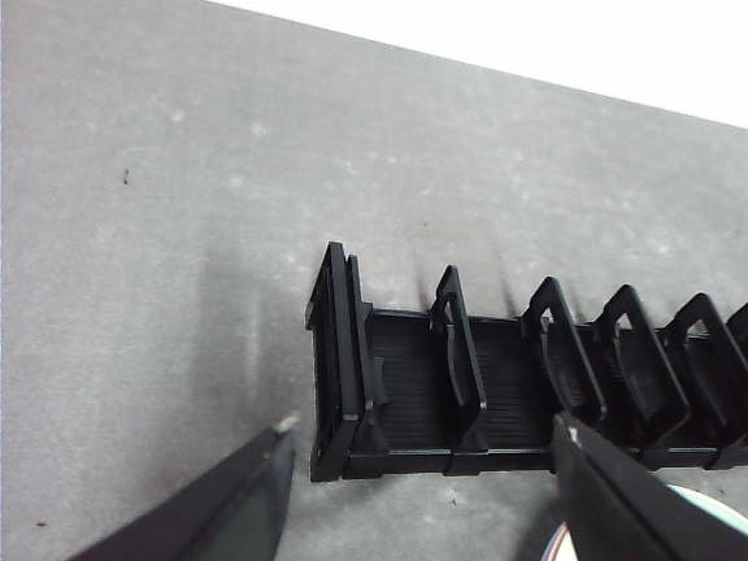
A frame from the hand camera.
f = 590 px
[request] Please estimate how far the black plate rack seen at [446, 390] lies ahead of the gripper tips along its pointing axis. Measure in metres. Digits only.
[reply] 0.246
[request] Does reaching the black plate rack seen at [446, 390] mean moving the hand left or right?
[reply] right
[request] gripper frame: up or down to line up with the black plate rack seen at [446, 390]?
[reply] down
